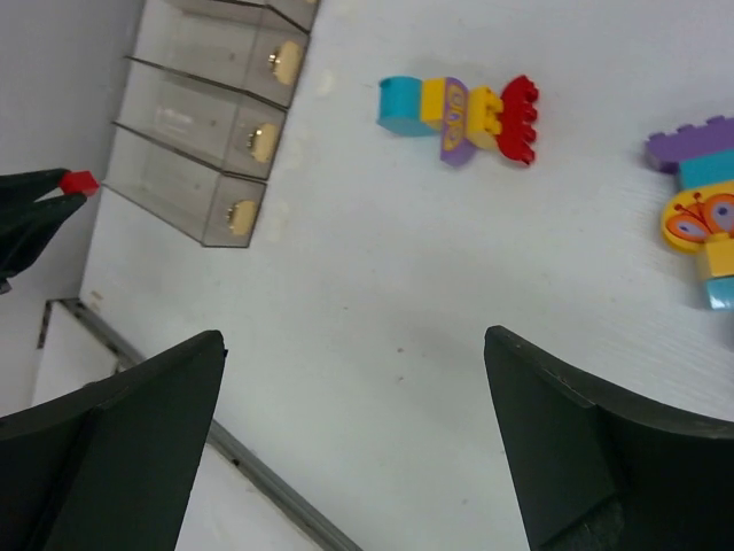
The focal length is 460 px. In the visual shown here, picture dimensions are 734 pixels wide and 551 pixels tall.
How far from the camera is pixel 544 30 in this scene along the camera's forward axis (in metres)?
0.352

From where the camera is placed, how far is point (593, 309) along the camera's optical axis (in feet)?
1.119

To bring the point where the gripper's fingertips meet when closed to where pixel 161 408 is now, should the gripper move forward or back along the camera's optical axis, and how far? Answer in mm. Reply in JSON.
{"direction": "back", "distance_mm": 46}

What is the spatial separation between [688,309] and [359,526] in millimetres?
357

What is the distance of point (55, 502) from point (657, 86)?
1.283 feet

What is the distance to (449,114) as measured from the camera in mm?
345

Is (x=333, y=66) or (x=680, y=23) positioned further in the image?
(x=333, y=66)

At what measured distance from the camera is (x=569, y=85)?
34.5 centimetres

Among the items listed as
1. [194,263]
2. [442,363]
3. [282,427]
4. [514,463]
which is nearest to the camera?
[514,463]

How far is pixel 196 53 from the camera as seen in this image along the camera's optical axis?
556 mm

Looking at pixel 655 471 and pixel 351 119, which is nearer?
pixel 655 471

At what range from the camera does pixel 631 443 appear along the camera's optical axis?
0.066m

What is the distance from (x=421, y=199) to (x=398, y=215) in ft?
0.088

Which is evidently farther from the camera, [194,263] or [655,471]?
[194,263]

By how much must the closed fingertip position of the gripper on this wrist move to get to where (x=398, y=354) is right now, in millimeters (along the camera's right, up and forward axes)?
(33, -52, 279)

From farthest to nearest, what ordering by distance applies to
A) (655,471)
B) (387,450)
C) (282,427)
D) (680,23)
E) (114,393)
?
1. (282,427)
2. (387,450)
3. (680,23)
4. (114,393)
5. (655,471)

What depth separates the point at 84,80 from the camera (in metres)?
0.673

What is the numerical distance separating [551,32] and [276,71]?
24.7cm

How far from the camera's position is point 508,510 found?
0.379 m

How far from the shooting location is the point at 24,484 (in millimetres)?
63

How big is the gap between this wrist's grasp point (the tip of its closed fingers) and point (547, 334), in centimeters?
25.7

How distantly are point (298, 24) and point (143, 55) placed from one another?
0.269m

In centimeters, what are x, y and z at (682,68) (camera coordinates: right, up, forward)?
(21.6, 14.5, 30.8)

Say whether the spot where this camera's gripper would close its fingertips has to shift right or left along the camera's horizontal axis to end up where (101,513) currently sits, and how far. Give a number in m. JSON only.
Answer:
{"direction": "left", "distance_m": 0.043}

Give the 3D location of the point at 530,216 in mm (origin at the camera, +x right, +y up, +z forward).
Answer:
(129, 50, 363)

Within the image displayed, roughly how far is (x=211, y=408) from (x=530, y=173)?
31.1 centimetres

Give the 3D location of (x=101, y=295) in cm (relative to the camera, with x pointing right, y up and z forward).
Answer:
(-40.7, -2.5, 68.3)
